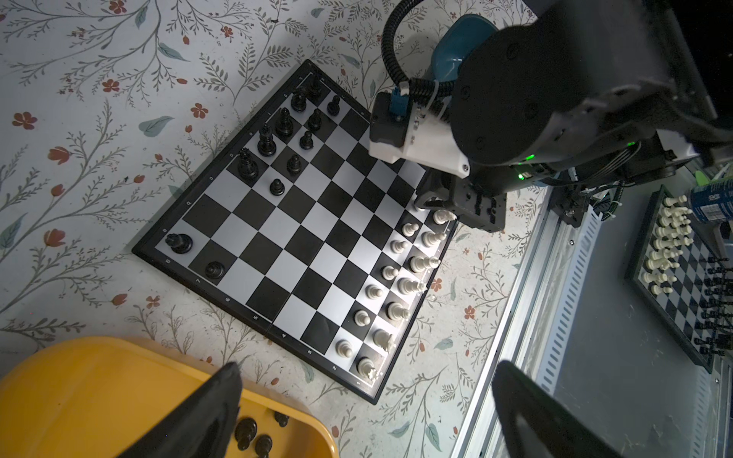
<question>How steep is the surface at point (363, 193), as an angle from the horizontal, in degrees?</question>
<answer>around 1°</answer>
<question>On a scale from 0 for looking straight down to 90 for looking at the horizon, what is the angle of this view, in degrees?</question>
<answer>around 22°</answer>
